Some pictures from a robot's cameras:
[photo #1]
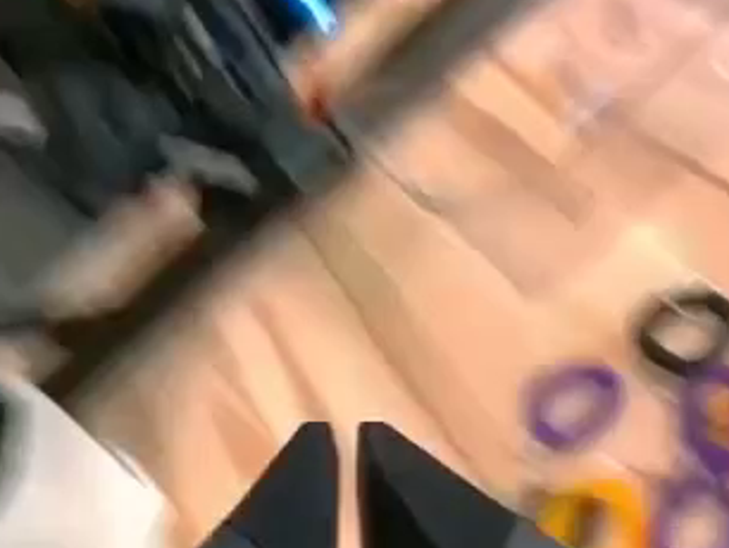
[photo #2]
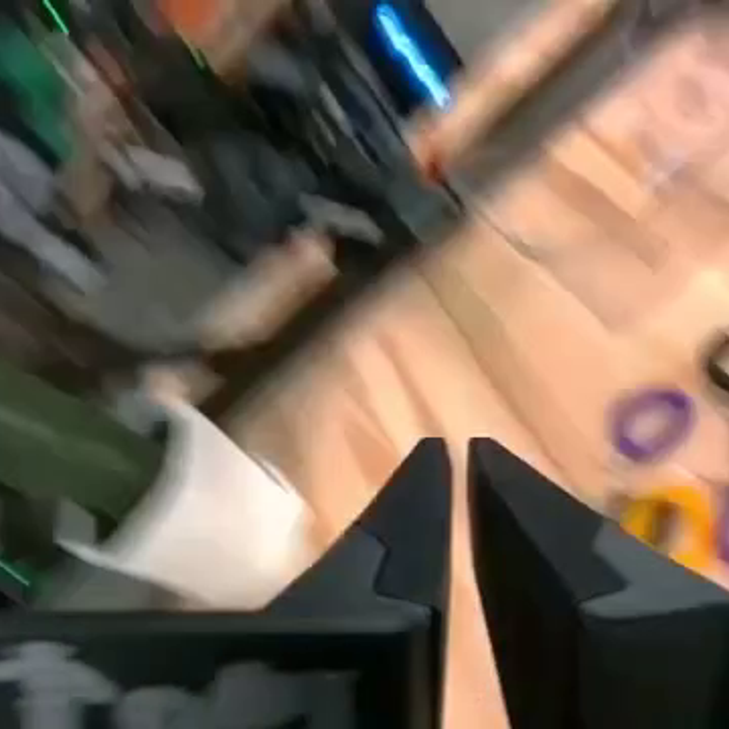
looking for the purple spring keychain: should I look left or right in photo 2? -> right
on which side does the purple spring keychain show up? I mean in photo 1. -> right
